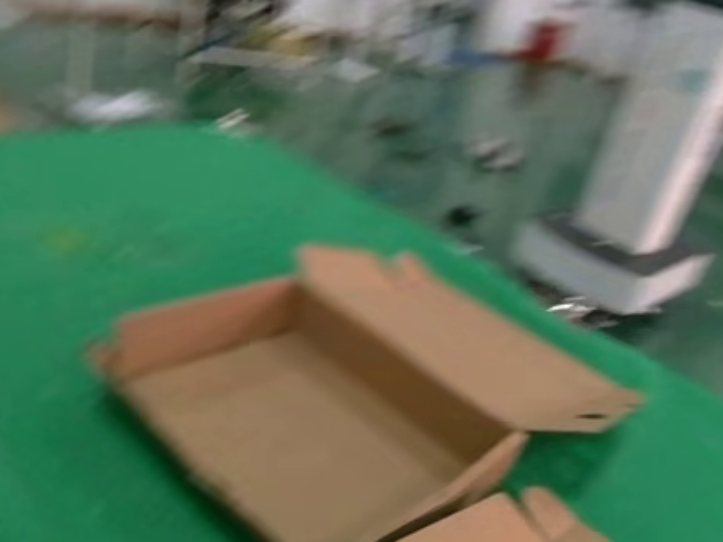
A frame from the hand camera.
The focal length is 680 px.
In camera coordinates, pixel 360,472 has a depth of 18.9 inches.
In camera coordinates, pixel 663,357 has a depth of 96.7 inches.
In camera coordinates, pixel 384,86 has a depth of 222.1 inches.
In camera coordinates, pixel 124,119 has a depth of 143.7 inches.
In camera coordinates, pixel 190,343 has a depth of 21.3 inches.
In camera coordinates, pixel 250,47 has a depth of 195.1 inches.
